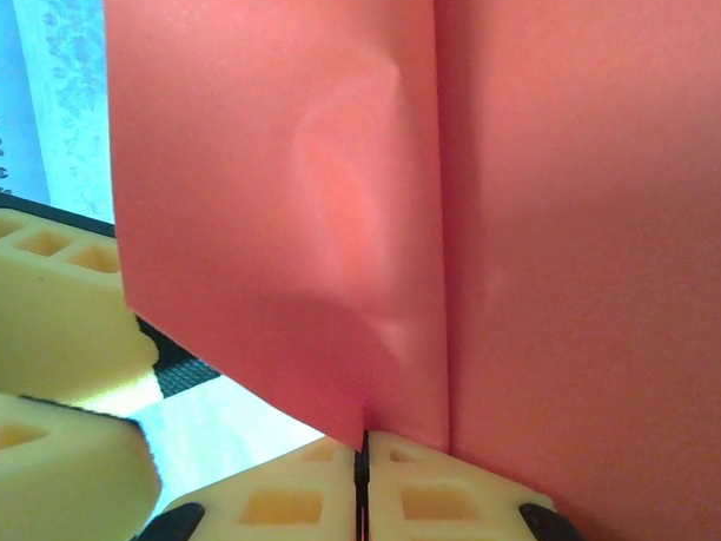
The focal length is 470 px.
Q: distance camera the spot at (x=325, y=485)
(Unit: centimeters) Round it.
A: about 7 centimeters
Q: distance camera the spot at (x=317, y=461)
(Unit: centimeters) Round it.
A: about 8 centimeters
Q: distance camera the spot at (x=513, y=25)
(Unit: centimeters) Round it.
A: about 6 centimeters
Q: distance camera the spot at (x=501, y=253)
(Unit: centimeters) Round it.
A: about 7 centimeters
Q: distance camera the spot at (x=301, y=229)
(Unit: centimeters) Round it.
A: about 8 centimeters
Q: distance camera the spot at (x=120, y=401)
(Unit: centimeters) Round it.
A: about 10 centimeters
